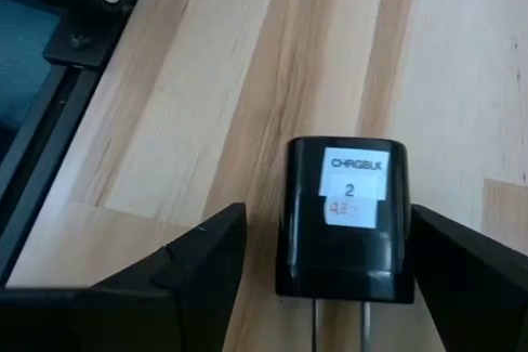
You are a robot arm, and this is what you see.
The black charger measures 2.9 centimeters across.
From the viewpoint of this photo, the black charger is 7.5 centimeters away.
